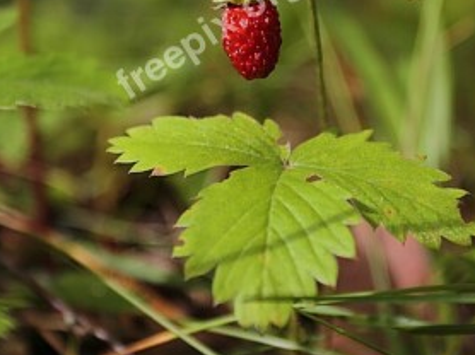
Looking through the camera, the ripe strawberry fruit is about 8.3 inches away.
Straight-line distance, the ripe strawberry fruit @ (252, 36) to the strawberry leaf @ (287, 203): 1.2 inches.
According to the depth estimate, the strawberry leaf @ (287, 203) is 7.7 inches from the camera.
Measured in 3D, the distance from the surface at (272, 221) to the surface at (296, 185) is 0.3 inches.
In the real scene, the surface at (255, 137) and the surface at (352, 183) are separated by 0.8 inches, point to point.
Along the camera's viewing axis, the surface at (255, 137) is 8.2 inches out.
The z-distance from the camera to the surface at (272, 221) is 7.6 inches.
